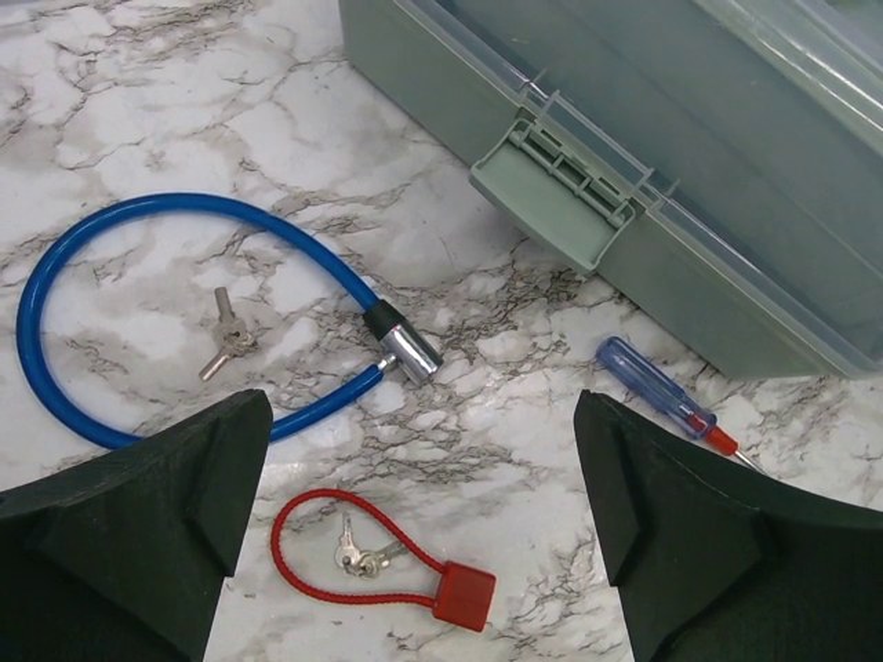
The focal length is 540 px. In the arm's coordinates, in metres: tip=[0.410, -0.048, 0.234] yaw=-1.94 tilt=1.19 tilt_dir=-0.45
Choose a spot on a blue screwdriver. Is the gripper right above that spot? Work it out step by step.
Blue screwdriver: at (632, 368)
Spot straight below the gripper: (375, 466)
Error right in the image ≈ 0.178 m
Error up in the image ≈ 0.068 m
Image right, in the arm's axes = (cos(yaw), sin(yaw)) = (cos(-1.94), sin(-1.94)) = (-0.361, -0.933)
Image up, in the arm's axes = (-sin(yaw), cos(yaw)) = (0.933, -0.361)
Move = error right × image right + error up × image up = 0.178 × (-0.361, -0.933) + 0.068 × (0.933, -0.361) = (-0.001, -0.191) m
Goal = tip + move = (0.410, -0.048) + (-0.001, -0.191) = (0.409, -0.239) m
Length of the move = √((-0.001)² + (-0.191)²) = 0.191 m
Lined up (within 0.02 m)? 0.191 ≥ 0.02, so no
